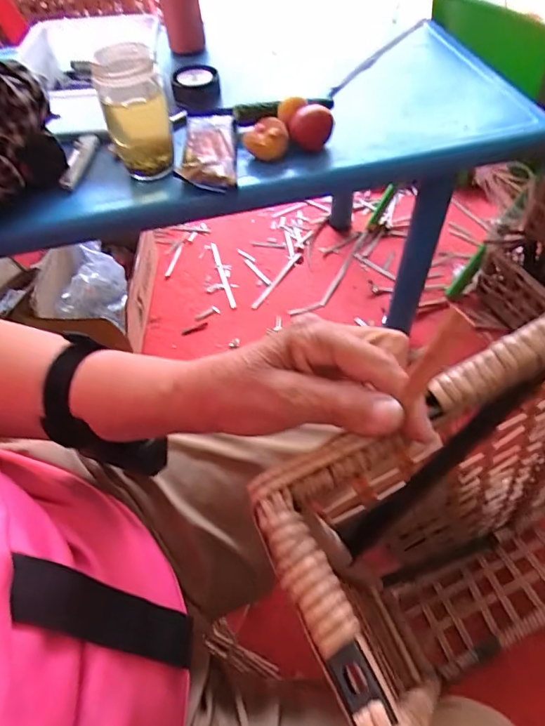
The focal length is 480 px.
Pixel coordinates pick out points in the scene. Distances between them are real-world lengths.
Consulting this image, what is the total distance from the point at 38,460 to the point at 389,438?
11.37 inches

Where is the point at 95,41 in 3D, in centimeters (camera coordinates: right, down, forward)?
(-26.5, -48.1, 72.0)

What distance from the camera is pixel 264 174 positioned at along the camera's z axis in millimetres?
607

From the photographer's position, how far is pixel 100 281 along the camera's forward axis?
1.004 meters

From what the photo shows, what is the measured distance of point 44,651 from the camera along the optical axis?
238mm

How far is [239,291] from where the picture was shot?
45.55 inches

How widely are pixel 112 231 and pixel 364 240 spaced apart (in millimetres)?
728

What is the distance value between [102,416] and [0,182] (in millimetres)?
389

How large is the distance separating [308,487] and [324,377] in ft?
0.189

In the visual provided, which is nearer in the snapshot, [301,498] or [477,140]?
[301,498]

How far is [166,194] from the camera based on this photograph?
23.32 inches

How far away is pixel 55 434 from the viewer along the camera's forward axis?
32.3 centimetres

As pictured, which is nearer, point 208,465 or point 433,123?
point 208,465

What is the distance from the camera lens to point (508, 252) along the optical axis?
1.017 meters

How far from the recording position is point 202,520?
38.0 cm

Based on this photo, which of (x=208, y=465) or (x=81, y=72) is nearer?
(x=208, y=465)

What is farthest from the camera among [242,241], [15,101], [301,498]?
[242,241]

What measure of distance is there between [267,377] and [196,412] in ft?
0.160

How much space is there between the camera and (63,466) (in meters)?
0.390

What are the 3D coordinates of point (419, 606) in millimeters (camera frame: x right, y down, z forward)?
(228, 378, 744)

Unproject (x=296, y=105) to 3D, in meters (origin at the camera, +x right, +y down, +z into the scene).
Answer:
(0.031, -0.329, 0.616)

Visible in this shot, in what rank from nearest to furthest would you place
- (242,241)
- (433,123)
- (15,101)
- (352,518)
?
1. (352,518)
2. (15,101)
3. (433,123)
4. (242,241)

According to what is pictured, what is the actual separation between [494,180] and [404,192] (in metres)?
0.272
